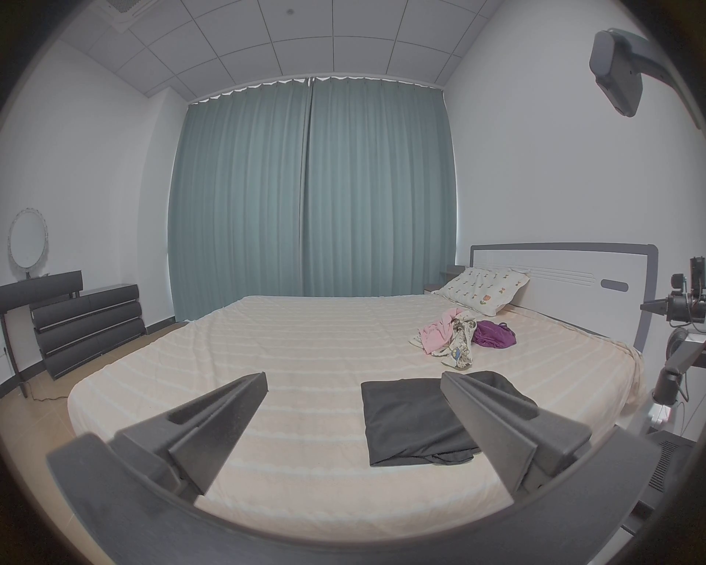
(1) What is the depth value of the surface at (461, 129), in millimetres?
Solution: Approx. 1511 mm
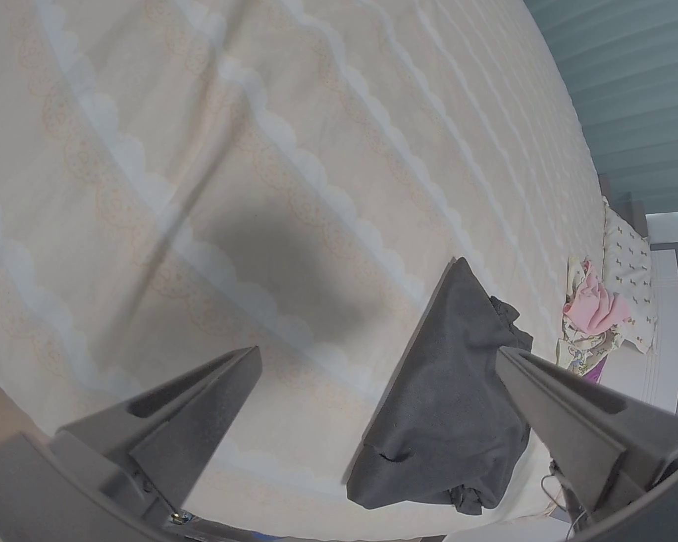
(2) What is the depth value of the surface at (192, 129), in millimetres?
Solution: Approx. 110 mm
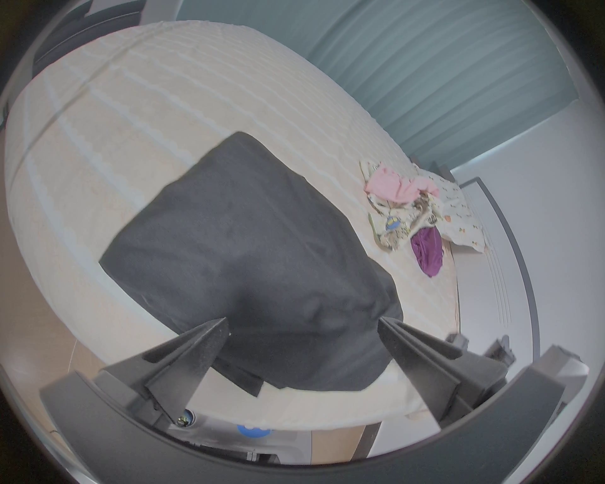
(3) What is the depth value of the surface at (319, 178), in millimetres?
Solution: Approx. 287 mm
